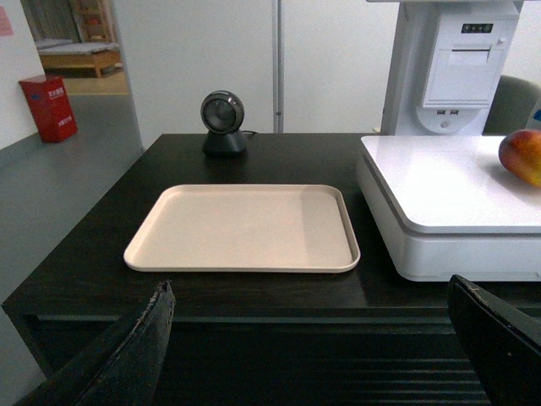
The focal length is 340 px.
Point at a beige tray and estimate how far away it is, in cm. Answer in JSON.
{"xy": [199, 227], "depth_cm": 49.9}
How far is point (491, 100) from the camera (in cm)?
58.7
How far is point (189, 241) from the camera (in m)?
0.472
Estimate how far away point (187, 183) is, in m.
0.627
